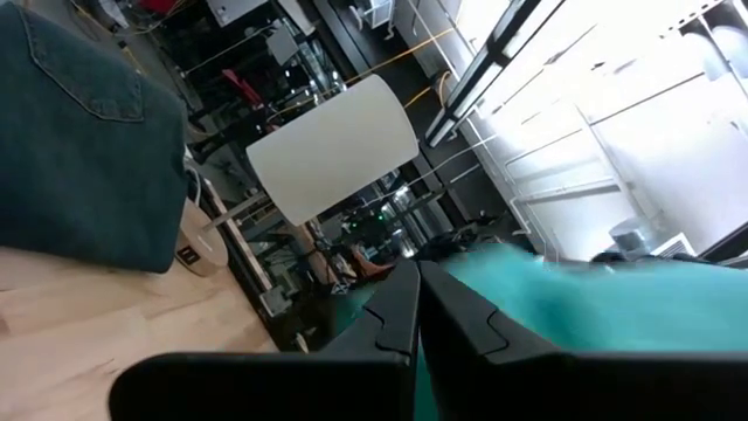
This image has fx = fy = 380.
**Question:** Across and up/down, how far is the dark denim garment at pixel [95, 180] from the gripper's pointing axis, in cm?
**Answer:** left by 28.9 cm, down by 4.0 cm

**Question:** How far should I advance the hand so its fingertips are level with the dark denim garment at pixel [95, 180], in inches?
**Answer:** 10.2 in

